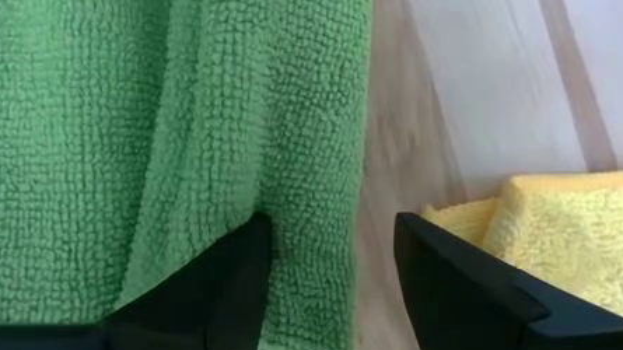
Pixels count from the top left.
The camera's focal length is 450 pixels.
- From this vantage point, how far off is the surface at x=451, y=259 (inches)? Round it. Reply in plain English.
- The surface at x=451, y=259 has a depth from the camera of 3 in.
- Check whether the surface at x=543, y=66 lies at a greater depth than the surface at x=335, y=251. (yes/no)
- yes
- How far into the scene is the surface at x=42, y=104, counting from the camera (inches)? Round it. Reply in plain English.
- The distance from the camera to the surface at x=42, y=104 is 5 in.
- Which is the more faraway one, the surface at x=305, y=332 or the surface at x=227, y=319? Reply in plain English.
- Ranking the surface at x=305, y=332 and the surface at x=227, y=319 by depth, the farther comes out as the surface at x=305, y=332.
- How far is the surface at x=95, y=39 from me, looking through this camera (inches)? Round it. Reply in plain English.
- The depth of the surface at x=95, y=39 is 5 in.
